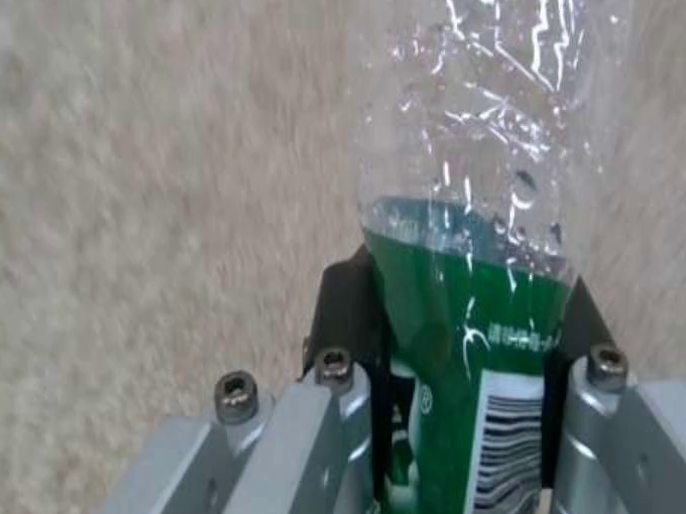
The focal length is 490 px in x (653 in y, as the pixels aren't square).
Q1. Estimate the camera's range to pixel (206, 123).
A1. Roughly 9.8 inches.

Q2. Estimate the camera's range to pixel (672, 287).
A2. Roughly 8.7 inches.

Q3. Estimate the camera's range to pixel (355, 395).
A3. Roughly 3.5 inches.

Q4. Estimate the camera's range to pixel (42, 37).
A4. Roughly 10.2 inches.

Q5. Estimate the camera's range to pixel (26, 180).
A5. Roughly 10.2 inches.

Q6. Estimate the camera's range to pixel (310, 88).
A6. Roughly 9.6 inches.

